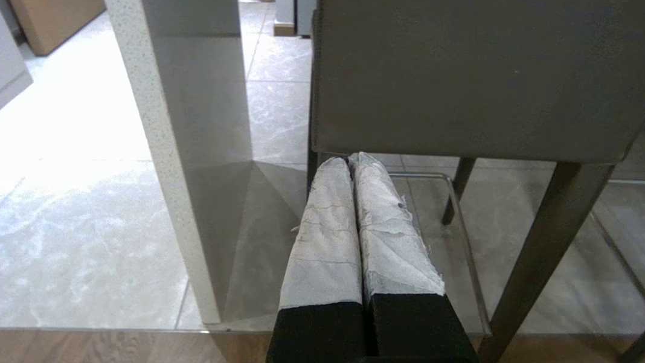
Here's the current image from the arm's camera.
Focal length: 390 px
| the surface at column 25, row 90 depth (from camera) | 160.2 cm |
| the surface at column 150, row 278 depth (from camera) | 92.7 cm |
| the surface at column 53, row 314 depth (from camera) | 84.4 cm |
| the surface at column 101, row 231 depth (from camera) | 103.0 cm |
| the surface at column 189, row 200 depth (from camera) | 60.7 cm |
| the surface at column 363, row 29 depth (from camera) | 37.3 cm |
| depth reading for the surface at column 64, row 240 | 100.2 cm |
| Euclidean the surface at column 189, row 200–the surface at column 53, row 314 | 52.7 cm |
